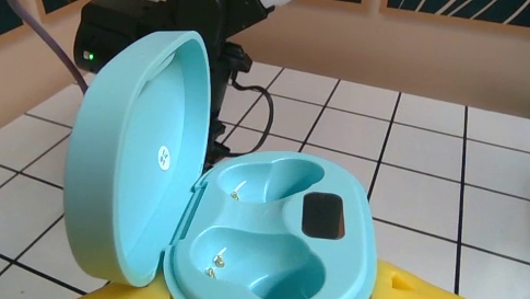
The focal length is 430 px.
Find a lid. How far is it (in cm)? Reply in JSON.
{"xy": [137, 148], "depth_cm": 8.8}
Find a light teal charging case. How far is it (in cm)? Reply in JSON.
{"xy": [271, 266], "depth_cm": 8.3}
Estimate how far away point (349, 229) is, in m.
0.08
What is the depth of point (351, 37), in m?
0.75
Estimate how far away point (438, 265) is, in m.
0.42
